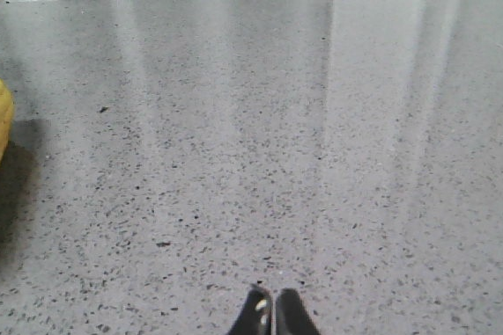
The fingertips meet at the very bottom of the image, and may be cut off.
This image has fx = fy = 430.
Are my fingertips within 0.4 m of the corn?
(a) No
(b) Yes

(b) Yes

